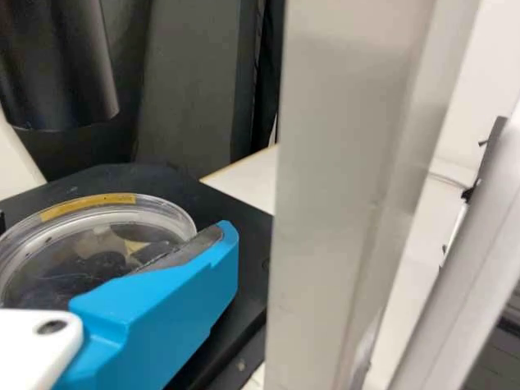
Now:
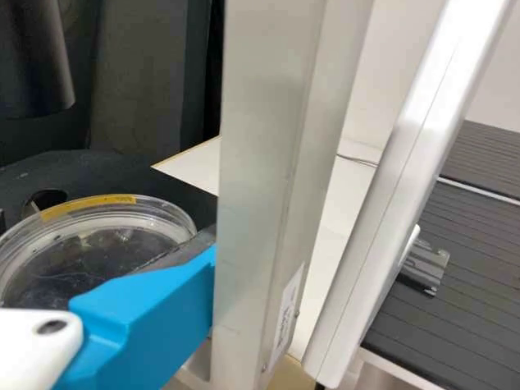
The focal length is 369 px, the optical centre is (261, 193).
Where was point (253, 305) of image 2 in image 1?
[318, 362]
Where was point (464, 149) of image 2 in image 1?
out of view
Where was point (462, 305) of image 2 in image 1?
out of view
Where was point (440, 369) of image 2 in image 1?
out of view
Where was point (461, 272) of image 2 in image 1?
out of view
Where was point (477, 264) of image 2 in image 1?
out of view
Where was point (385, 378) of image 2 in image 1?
out of view
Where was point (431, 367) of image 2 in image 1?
out of view
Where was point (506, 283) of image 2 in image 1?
out of view
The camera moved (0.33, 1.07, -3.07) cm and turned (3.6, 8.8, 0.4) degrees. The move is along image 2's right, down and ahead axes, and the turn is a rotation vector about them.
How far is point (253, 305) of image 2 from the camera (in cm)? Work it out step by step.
Same point in image 1: (318, 362)
Lens distortion: small
Without the rotation = (318, 362) rotated by (-3.6, -8.8, -0.4) degrees = (263, 388)
Disparity in y = 388 - 305 = 83 px
Pixels from centre = 388 - 193 = 195 px
Depth = (focal length · move down - pixels from centre · move ahead) / disparity = (369 · 1.07 - 195 · (-3.07)) / 83 = (394.83 - (-598.65)) / 83 = 993.48 / 83 = 12.0 cm
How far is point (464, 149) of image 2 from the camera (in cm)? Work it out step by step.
Same point in image 1: out of view, so can't triangulate
Depth ≈ 46.0 cm
